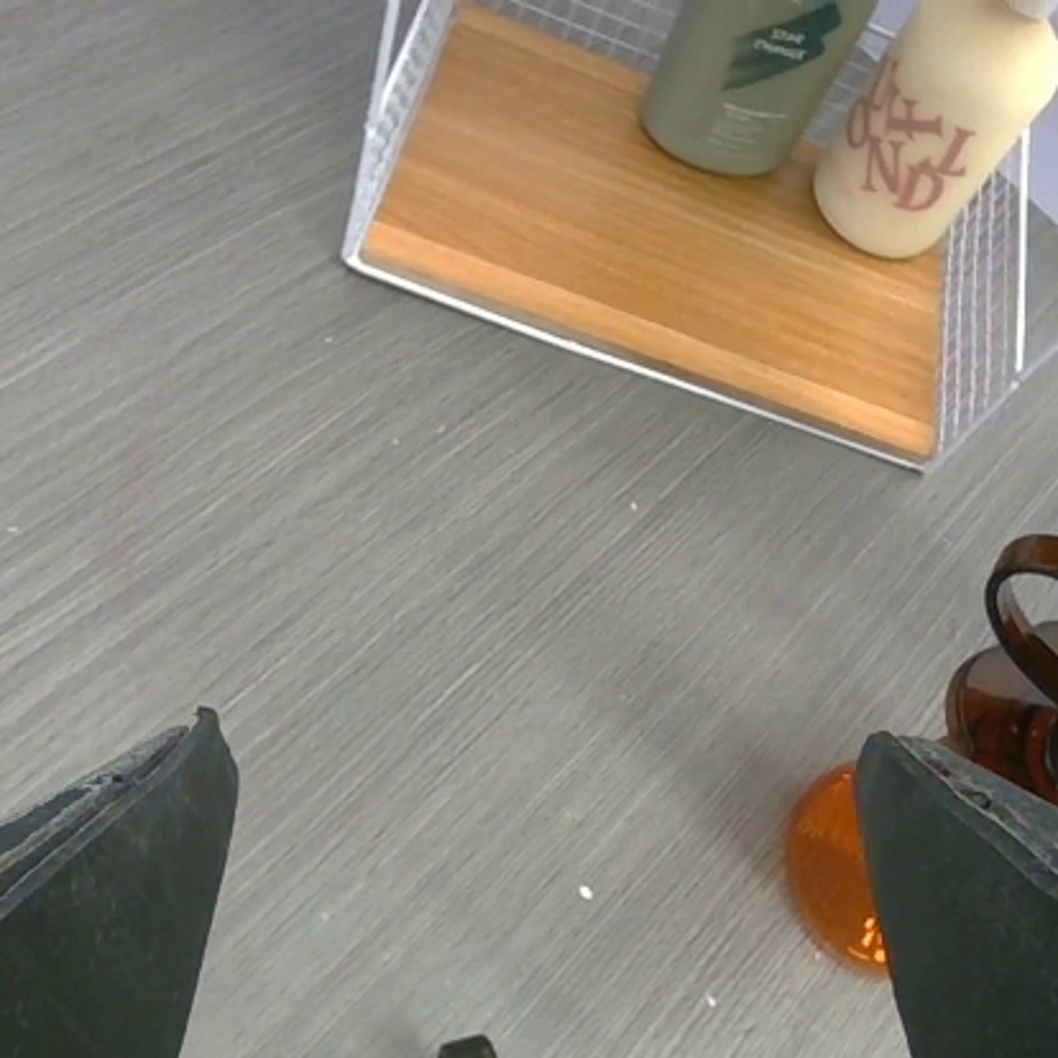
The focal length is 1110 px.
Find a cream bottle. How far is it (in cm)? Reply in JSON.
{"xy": [967, 77], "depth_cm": 50.0}
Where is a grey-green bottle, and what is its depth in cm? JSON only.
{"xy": [750, 95], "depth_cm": 53.5}
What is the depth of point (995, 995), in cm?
10.4
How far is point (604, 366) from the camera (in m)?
0.525
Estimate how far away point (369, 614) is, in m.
0.440
